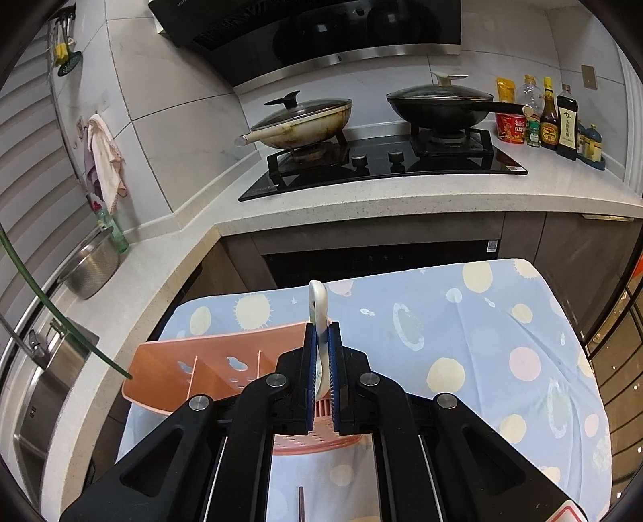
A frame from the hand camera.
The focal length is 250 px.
How far into the scene is point 256,296, counting from the camera (mm)?
Answer:
375 mm.
How far into the scene is point 485,121, counting from the camera (mm)?
Answer:
690 mm.
How far into the scene is point 503,205, counting from the camera (mm)?
Answer:
386 mm.
How far into the scene is point 329,476, counting from the camera (mm)?
Answer:
184 mm.
How far into the scene is point 410,213, counting from the camera (mm)?
Answer:
455 mm.
How far into the scene is point 283,311, counting from the camera (mm)?
Answer:
348 mm.
how far apart point 283,311 and point 485,121
(Unit: mm)
Answer:
1002 mm.
